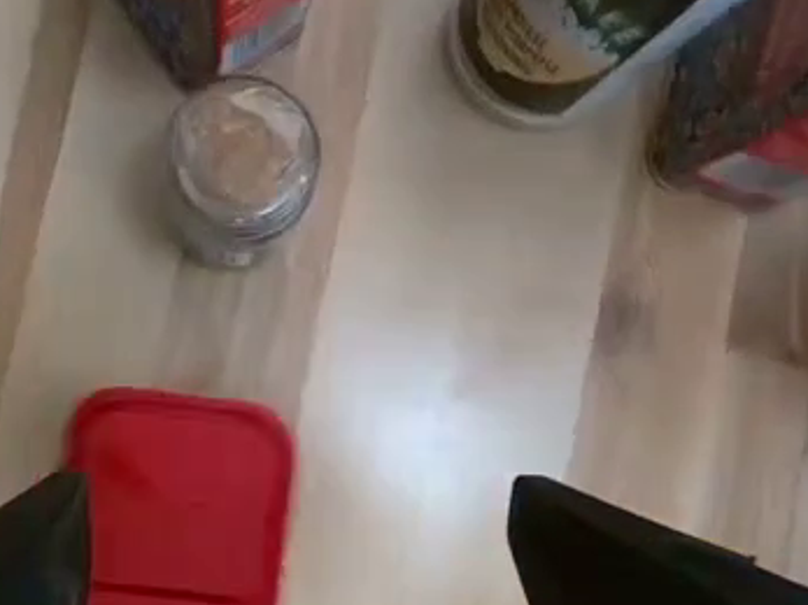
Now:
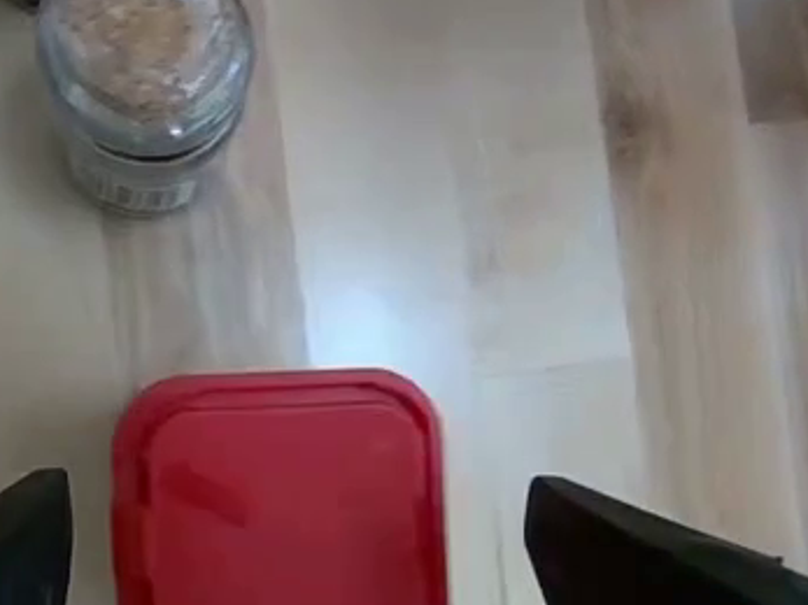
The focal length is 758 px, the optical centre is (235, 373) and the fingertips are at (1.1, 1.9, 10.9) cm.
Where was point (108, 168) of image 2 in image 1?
[190, 227]
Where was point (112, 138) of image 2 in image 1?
[197, 210]
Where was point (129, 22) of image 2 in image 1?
[232, 138]
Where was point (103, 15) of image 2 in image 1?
[216, 127]
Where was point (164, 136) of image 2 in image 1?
[231, 220]
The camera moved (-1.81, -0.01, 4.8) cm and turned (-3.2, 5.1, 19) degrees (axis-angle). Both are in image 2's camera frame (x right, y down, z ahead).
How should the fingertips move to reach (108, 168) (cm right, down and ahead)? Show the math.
Match in image 1: (190, 227)
Lens distortion: small
With the camera's turn undone = (190, 227) rotated by (3.2, -5.1, -19) degrees = (69, 216)
Parallax in y = 216 - 168 = 48 px
Pixels from centre = 216 - 373 = -157 px
Depth = (focal length * move down - pixels from centre * move ahead) / parallax = (758 * (-0.01) - (-157) * 4.8) / 48 = (-7.58 - (-753.6)) / 48 = 746.02 / 48 = 15.5 cm
Right of the camera = (x - centre x) * depth / focal length = (108 - 235) * 15.5 / 758 = -2.6 cm
Down from the camera = (y - centre y) * depth / focal length = (168 - 373) * 15.5 / 758 = -4.2 cm
Offset = (right, down, depth) - fingertips = (-2.6, -4.2, 15.5) - (1.1, 1.9, 10.9) = (-3.7, -6.1, 4.6) cm
Between the fingers? no
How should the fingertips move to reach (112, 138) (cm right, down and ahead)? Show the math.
Match in image 1: (197, 210)
Lens distortion: small
With the camera's turn undone = (197, 210) rotated by (3.2, -5.1, -19) degrees = (70, 197)
Parallax in y = 197 - 138 = 59 px
Pixels from centre = 197 - 373 = -176 px
Depth = (focal length * move down - pixels from centre * move ahead) / parallax = (758 * (-0.01) - (-176) * 4.8) / 59 = (-7.58 - (-844.8)) / 59 = 837.22 / 59 = 14.2 cm
Right of the camera = (x - centre x) * depth / focal length = (112 - 235) * 14.2 / 758 = -2.3 cm
Down from the camera = (y - centre y) * depth / focal length = (138 - 373) * 14.2 / 758 = -4.4 cm
Offset = (right, down, depth) - fingertips = (-2.3, -4.4, 14.2) - (1.1, 1.9, 10.9) = (-3.4, -6.3, 3.3) cm
Between the fingers? no
